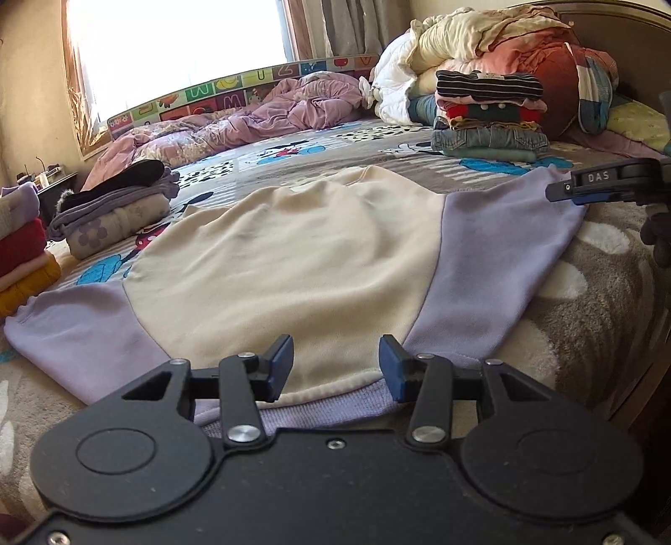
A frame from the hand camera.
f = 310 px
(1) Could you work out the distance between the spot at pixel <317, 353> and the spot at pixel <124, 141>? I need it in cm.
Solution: 176.9
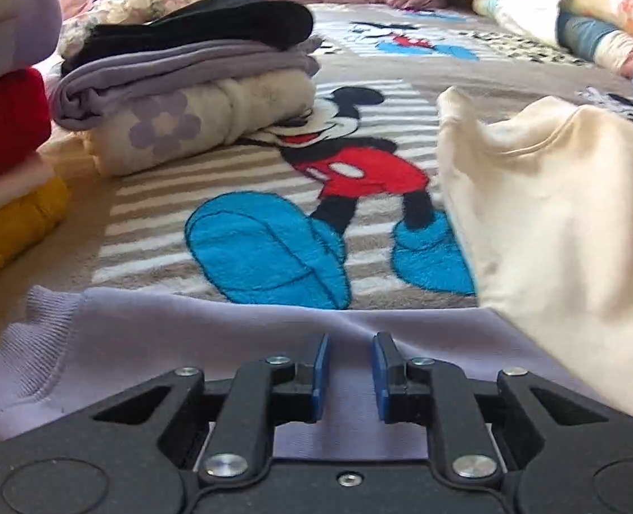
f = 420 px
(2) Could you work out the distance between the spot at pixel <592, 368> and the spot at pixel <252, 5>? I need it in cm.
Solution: 37.3
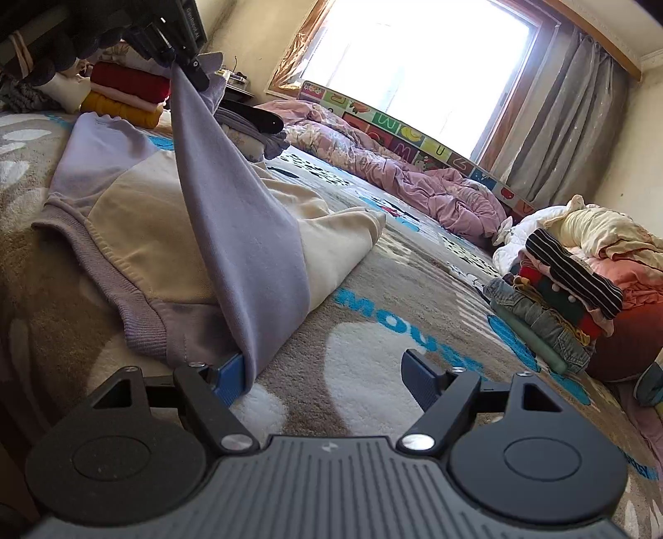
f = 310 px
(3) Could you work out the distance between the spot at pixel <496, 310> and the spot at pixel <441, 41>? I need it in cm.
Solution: 201.8
